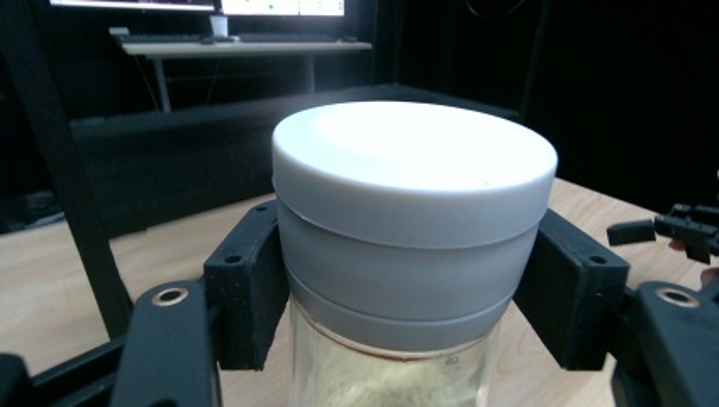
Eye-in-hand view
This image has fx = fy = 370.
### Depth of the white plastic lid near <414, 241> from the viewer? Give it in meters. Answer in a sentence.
Measured from the camera, the white plastic lid near <414, 241> is 0.058 m away.

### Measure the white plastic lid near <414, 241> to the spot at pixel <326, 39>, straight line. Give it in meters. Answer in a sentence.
In the real scene, the white plastic lid near <414, 241> and the spot at pixel <326, 39> are separated by 1.761 m, point to point.

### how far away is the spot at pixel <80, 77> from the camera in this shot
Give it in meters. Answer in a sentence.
From where the picture was taken, the spot at pixel <80, 77> is about 1.537 m away.

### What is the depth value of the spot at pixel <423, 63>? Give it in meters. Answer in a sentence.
From the lens, the spot at pixel <423, 63> is about 1.615 m away.

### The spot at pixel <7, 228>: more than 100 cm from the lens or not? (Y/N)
Y

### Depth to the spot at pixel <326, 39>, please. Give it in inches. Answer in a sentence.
In this image, the depth of the spot at pixel <326, 39> is roughly 64.8 in.

